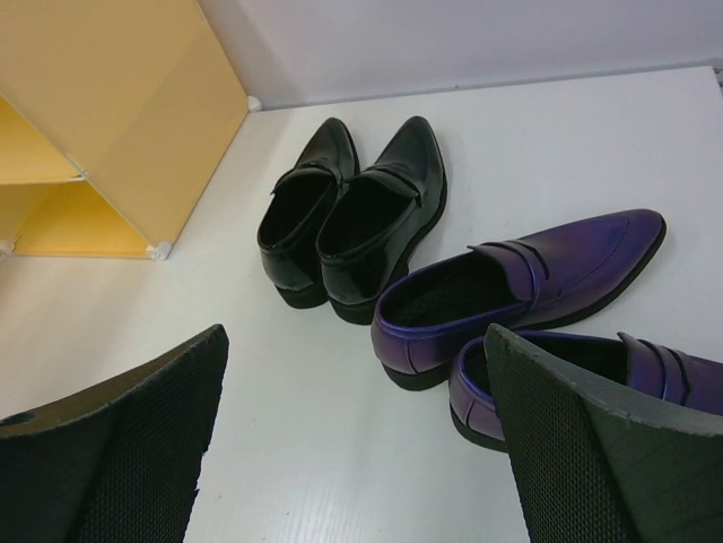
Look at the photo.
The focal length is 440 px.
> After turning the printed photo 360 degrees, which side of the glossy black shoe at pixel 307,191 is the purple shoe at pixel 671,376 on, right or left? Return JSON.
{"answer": "right"}
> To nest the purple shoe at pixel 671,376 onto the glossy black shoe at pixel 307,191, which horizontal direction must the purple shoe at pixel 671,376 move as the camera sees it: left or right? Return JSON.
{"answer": "left"}
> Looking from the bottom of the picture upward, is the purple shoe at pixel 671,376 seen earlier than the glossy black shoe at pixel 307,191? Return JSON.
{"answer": "yes"}
